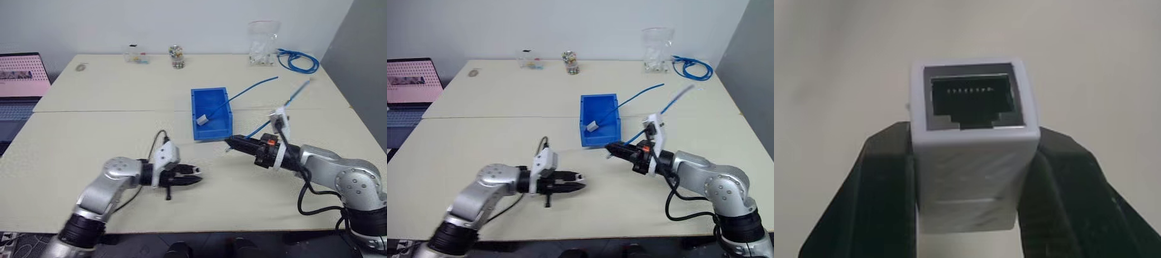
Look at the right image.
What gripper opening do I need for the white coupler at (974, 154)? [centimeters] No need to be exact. 2
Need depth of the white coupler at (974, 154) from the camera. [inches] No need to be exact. 3
